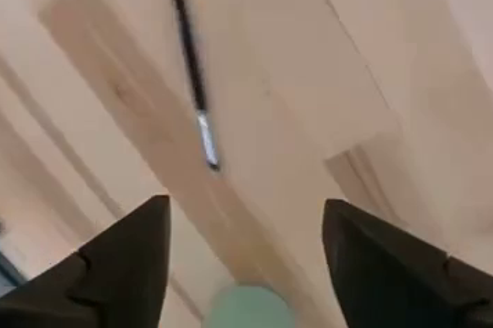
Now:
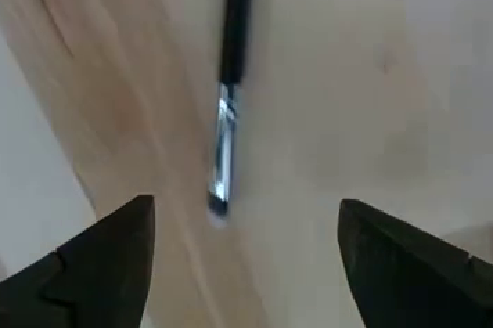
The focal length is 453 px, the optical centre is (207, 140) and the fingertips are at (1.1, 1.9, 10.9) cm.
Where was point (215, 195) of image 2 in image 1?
[210, 162]
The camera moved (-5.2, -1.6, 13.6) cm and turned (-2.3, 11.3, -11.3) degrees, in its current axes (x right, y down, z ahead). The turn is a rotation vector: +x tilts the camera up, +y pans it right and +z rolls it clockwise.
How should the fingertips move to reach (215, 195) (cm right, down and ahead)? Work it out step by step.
Match in image 1: (210, 162)
Lens distortion: small
Without the rotation = (210, 162) rotated by (2.3, -11.3, 11.3) degrees = (118, 135)
Shift in x = 118 - 215 = -97 px
Pixels from centre = 118 - 207 = -89 px
Depth = (focal length · move right - pixels from centre · move ahead) / shift = (453 · (-5.2) - (-89) · 13.6) / (-97) = (-2355.6 - (-1210.4)) / (-97) = -1145.2 / (-97) = 11.8 cm
Right of the camera = (x - centre x) · depth / focal length = (215 - 207) · 11.8 / 453 = 0.2 cm
Down from the camera = (y - centre y) · depth / focal length = (195 - 140) · 11.8 / 453 = 1.4 cm
Offset = (right, down, depth) - fingertips = (0.2, 1.4, 11.8) - (1.1, 1.9, 10.9) = (-0.9, -0.5, 0.9) cm
Between the fingers? maybe
